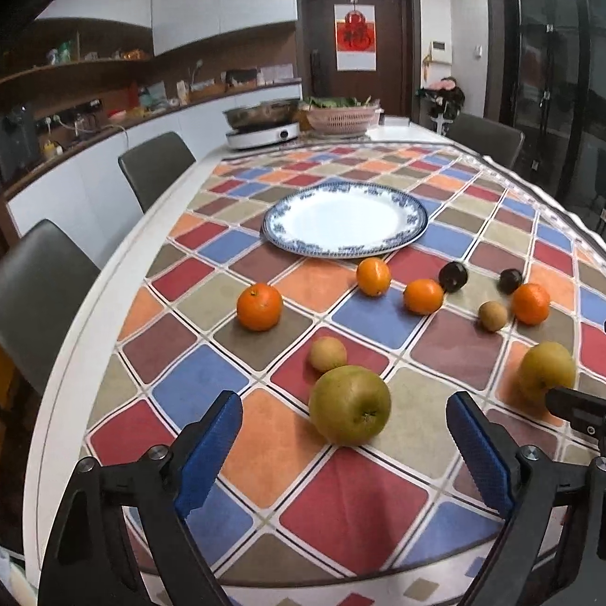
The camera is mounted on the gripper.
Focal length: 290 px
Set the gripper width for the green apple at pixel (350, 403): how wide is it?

Roughly 4.8 cm.

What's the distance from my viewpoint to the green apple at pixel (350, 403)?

The camera is 15.0 cm from the green apple at pixel (350, 403).

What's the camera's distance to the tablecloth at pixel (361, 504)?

Maybe 14.6 cm.

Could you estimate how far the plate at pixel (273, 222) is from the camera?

Looks like 36.1 cm.

